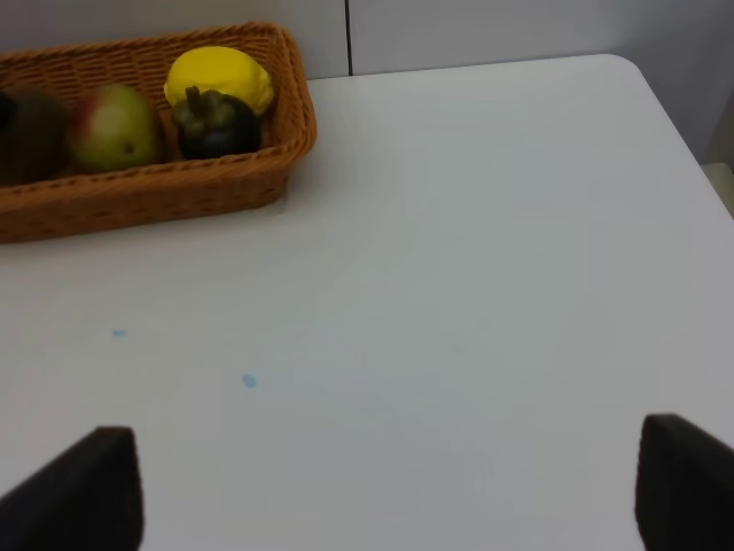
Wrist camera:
Q: I need the approach-axis distance from the fingertips to the fruit basket at (75, 203). In centimeters, please. Spell it out.
A: thirty-eight centimetres
Q: Is the fruit basket at (75, 203) further left than the gripper is? Yes or no?
A: yes
